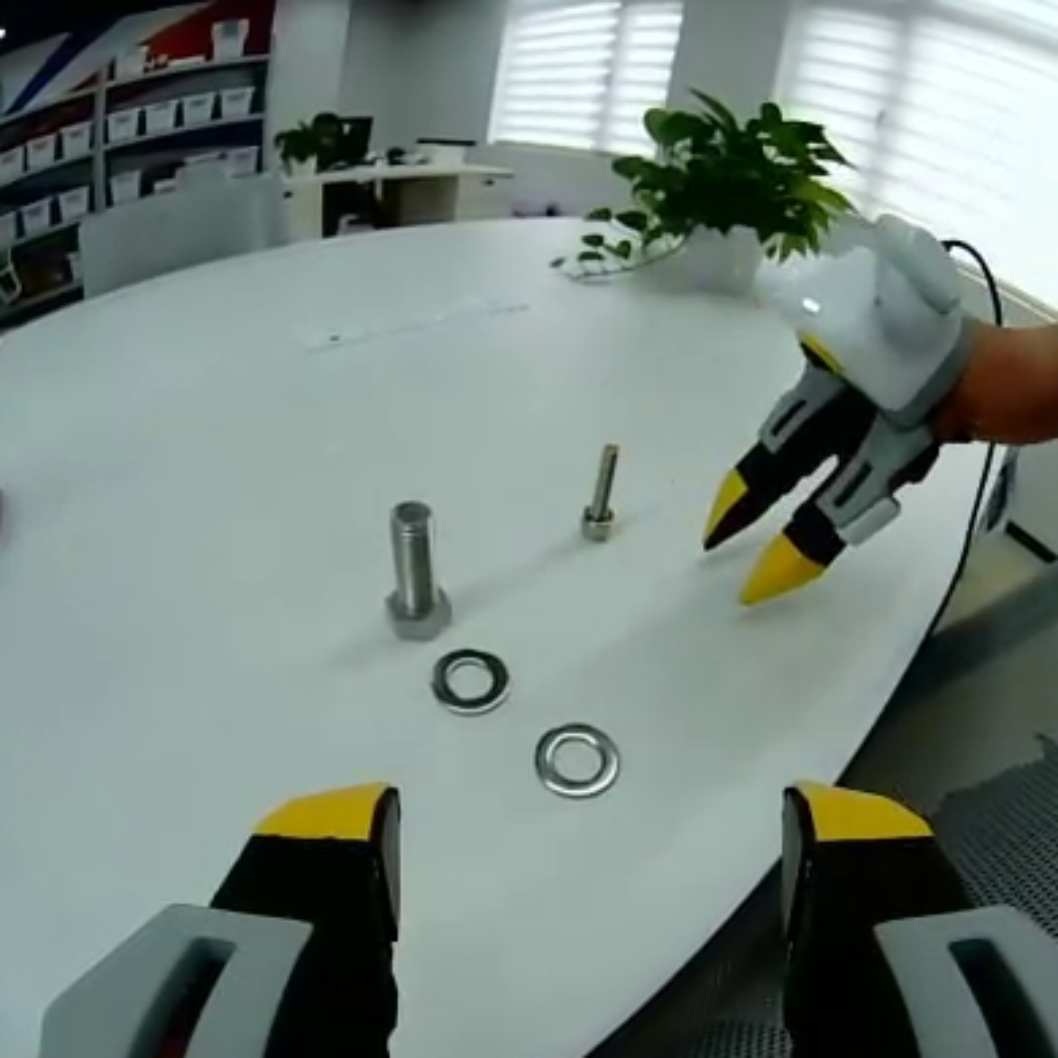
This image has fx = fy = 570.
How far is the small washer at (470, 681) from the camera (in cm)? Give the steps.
True span ≈ 3.7 cm
Endpoints: (431, 681), (510, 681)
Span in pixels = 510 − 431 = 79 px
Depth = focal length × true span / span in pixels = 570 × 3.7 / 79 = 26.7 cm
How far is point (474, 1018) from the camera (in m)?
0.146
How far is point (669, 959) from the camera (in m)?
0.171
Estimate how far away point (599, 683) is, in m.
0.269
